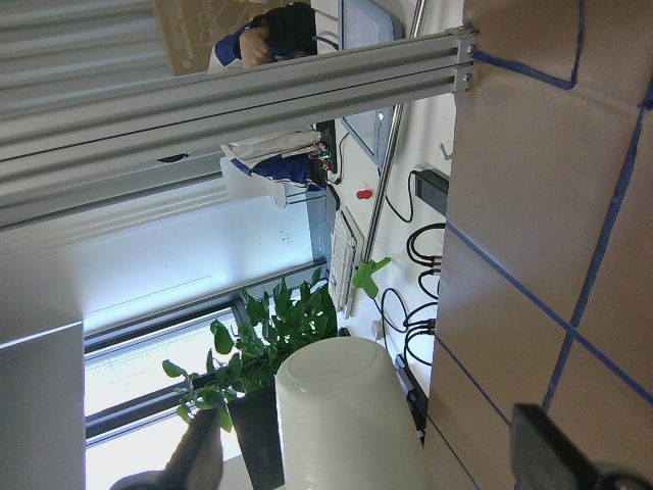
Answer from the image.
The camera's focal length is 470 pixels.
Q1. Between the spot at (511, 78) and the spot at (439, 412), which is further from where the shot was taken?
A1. spot at (439, 412)

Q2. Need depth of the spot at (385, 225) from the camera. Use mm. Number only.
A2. 1091

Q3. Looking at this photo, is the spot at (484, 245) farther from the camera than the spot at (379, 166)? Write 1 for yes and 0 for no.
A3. 0

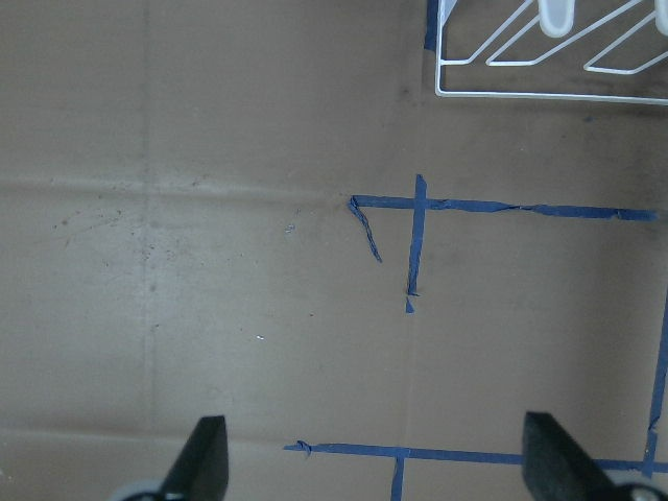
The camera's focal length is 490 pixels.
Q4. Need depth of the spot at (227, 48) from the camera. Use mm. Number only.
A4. 433

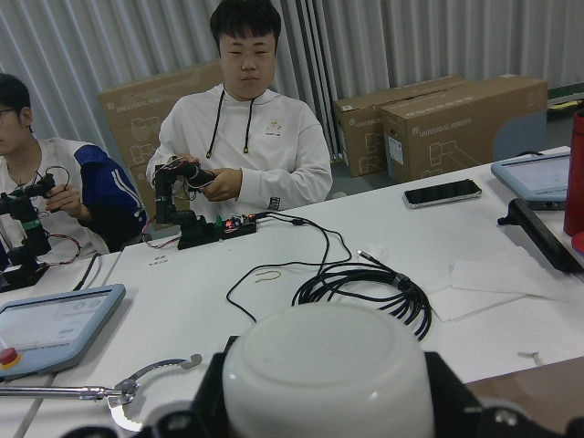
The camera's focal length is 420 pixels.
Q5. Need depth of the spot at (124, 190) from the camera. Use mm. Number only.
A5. 1439

